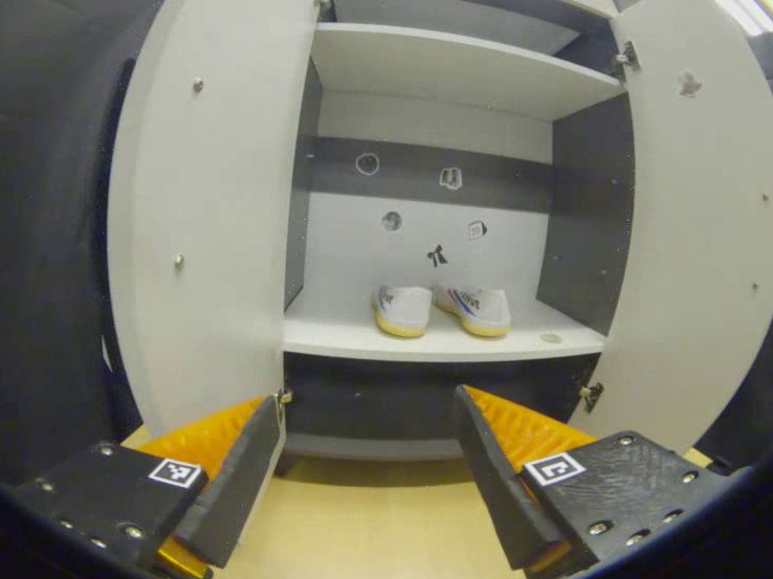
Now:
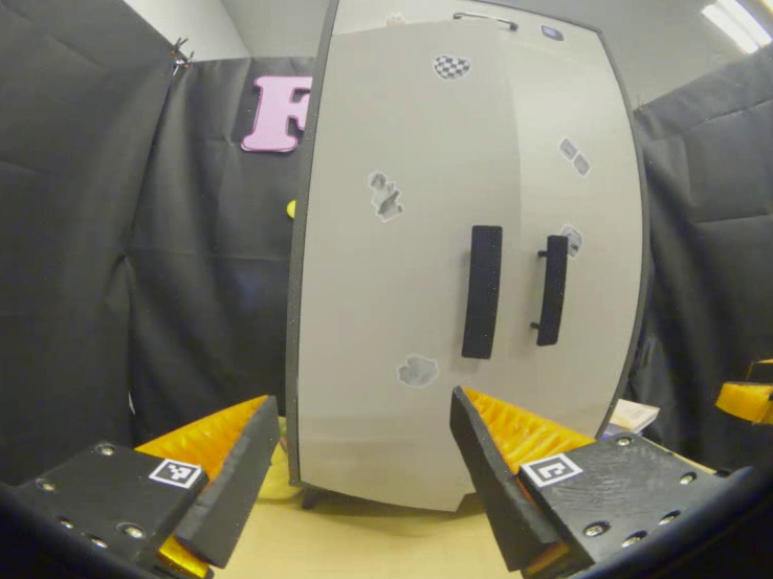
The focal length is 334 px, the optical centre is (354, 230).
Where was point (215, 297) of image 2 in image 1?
hidden
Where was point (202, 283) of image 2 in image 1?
hidden
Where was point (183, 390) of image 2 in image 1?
hidden
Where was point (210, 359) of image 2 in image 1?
hidden
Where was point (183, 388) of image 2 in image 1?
hidden
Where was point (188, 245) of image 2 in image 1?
hidden
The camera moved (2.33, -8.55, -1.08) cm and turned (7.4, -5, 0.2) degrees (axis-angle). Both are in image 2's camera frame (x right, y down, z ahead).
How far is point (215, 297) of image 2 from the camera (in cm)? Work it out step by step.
Same point in image 1: hidden, so can't triangulate
Depth ≈ 83.0 cm
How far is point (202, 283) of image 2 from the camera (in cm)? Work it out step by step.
Same point in image 1: hidden, so can't triangulate
Depth ≈ 83.4 cm
